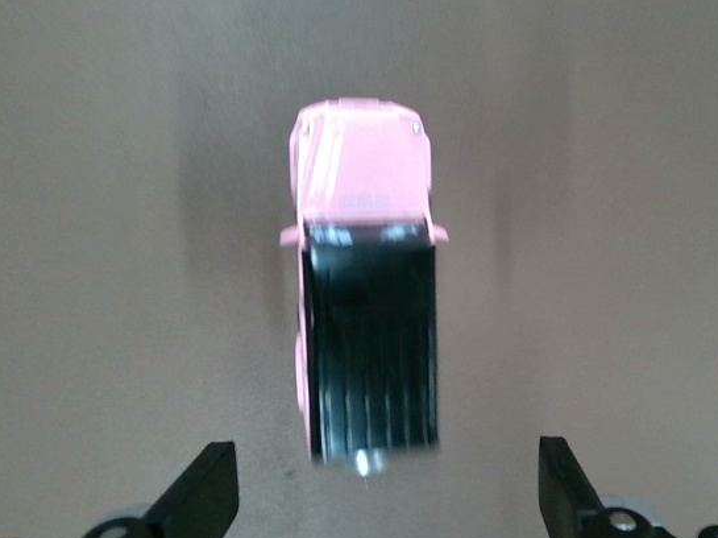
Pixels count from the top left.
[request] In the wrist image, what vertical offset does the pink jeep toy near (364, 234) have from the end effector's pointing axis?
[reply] 7.0 centimetres up
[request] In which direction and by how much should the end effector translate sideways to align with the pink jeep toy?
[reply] 0.5 centimetres to the left
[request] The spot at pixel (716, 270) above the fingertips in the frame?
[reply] yes
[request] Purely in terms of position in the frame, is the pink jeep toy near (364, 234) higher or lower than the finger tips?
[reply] higher
